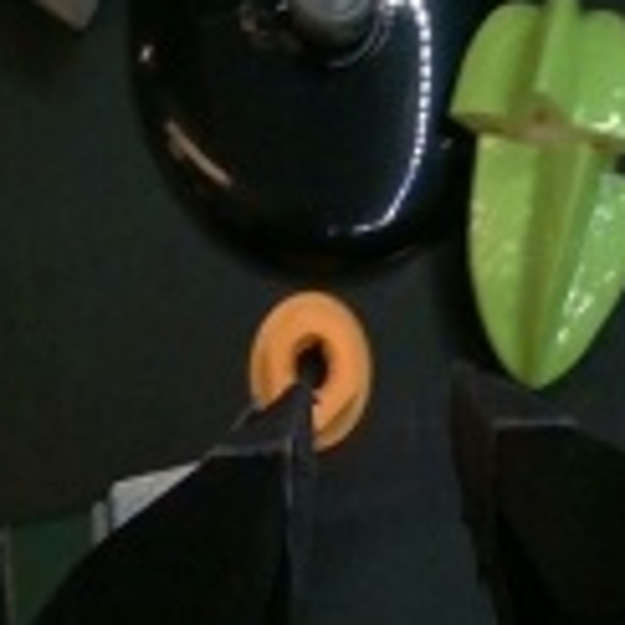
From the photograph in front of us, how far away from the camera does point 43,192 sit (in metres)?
0.229

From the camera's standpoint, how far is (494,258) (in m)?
0.211

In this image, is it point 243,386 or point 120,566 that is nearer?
point 120,566

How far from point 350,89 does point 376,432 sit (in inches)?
2.84

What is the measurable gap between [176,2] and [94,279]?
0.206ft

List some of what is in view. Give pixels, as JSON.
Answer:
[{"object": "orange ring", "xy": [315, 366]}]

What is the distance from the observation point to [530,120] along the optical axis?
20.3cm

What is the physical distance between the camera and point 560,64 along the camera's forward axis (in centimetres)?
20.0

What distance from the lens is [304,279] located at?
0.231 metres

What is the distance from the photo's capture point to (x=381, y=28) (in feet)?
0.740

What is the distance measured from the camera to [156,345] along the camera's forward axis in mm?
224

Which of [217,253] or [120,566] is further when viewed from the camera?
[217,253]

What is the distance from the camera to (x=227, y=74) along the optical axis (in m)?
0.224

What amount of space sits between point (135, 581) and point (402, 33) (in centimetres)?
16.9

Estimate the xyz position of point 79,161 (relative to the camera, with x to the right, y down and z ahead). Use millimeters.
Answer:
(-66, -32, 231)

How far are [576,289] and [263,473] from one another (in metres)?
0.125

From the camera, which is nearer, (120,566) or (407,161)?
(120,566)

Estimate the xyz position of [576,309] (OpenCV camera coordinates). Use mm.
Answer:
(68, -1, 205)
